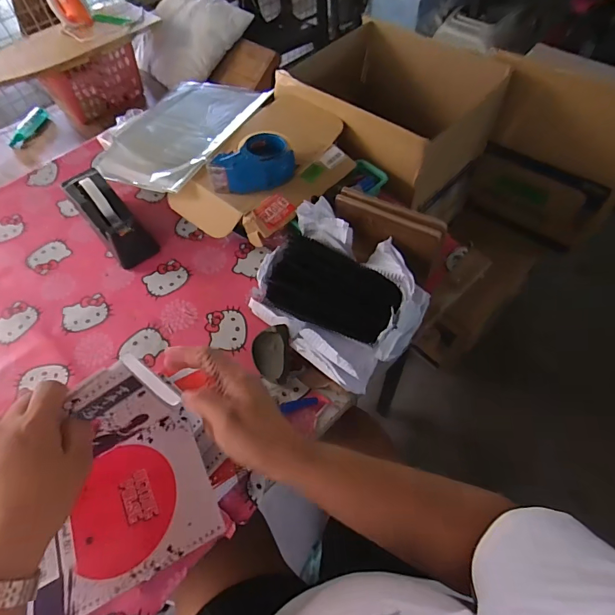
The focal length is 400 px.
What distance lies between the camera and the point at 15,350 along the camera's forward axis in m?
0.686

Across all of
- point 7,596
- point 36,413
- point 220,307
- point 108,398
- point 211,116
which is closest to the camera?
point 7,596

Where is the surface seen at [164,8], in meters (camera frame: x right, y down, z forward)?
(-0.602, -1.253, 1.673)

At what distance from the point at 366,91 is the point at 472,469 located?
121.2cm

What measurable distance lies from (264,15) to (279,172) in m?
1.724

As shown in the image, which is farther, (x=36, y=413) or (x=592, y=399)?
(x=592, y=399)

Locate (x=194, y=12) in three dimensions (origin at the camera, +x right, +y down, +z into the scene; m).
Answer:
(-0.454, -1.182, 1.598)

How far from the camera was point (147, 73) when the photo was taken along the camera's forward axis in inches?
66.43

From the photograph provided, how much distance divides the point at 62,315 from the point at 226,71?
1333 millimetres

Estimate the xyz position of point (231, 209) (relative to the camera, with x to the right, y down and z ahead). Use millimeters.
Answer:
(-141, -183, 743)

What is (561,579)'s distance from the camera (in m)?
0.229

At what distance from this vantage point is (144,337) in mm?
693

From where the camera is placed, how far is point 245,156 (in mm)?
729

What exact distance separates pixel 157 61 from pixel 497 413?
1.859 meters

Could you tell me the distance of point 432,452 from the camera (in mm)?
1434

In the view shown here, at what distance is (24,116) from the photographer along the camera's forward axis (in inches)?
62.79

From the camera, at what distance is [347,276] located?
0.690m

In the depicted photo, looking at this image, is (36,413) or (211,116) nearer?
(36,413)

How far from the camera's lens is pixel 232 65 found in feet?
5.297

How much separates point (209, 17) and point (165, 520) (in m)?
1.818

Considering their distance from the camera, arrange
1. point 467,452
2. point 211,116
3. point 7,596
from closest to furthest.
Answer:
point 7,596 → point 211,116 → point 467,452

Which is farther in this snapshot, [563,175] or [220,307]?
[563,175]

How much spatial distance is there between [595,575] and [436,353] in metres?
1.063
